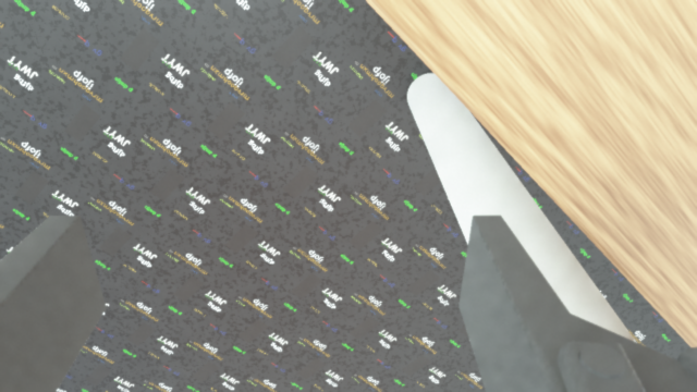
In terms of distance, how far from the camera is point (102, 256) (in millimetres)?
1171

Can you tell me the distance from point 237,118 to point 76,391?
3.113ft

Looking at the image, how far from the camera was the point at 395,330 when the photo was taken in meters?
1.316

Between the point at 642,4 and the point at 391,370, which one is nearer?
the point at 642,4

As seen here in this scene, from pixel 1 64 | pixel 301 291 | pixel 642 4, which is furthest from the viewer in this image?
pixel 301 291

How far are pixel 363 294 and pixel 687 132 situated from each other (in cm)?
111.5

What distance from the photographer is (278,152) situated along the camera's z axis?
3.472ft

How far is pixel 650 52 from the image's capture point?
0.161 m

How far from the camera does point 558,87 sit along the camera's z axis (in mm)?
165

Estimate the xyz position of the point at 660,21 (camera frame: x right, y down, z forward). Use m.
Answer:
(0.097, -0.054, 0.156)

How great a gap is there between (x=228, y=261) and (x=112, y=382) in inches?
21.20

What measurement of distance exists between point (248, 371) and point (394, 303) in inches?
17.87

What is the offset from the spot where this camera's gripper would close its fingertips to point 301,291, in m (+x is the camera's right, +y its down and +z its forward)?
(-0.105, 0.224, 1.152)

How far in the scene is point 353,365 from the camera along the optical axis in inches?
54.09

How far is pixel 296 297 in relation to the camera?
1.251 m

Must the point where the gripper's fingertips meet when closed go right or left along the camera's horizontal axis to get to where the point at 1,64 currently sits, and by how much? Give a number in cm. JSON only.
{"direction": "left", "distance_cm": 64.5}

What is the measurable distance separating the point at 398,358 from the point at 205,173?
72.2 cm

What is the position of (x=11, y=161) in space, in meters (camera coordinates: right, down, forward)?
(-0.703, -0.072, 1.047)

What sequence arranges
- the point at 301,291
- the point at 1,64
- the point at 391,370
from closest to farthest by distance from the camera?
the point at 1,64 < the point at 301,291 < the point at 391,370

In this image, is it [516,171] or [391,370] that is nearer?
[516,171]

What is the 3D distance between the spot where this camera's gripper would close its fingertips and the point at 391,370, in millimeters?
1388

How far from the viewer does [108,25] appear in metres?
0.923

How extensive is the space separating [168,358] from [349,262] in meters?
0.570

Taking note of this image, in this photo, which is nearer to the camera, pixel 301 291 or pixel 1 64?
pixel 1 64

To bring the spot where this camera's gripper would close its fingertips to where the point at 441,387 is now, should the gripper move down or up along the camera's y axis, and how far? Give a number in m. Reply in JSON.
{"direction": "down", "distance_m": 0.532}

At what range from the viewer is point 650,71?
164 millimetres

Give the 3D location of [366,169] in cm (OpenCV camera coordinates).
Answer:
(3.9, -5.8, 108.4)
